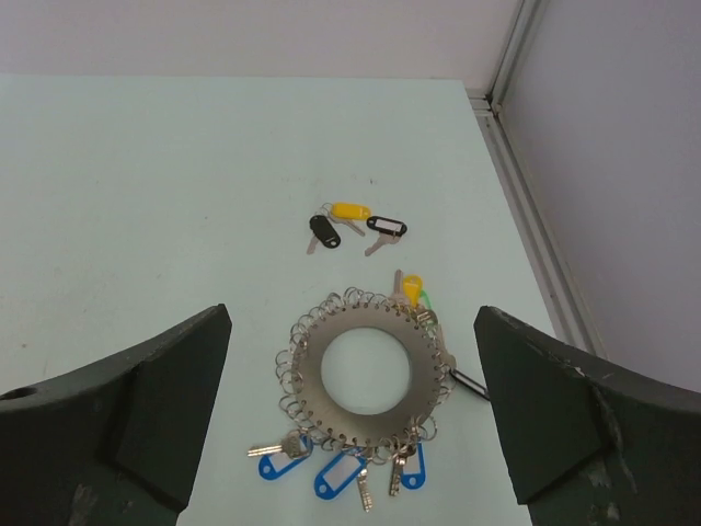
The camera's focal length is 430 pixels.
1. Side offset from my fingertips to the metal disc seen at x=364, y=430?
0.9 cm to the right
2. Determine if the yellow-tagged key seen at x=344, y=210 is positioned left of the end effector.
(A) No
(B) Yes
(B)
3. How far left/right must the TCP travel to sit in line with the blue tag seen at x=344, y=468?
0.8 cm to the left
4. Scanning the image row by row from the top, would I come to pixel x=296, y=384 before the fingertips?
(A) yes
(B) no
(B)
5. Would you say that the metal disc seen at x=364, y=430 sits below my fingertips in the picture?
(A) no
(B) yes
(B)
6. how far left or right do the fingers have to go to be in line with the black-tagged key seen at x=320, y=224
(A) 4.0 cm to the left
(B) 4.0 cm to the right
(A)
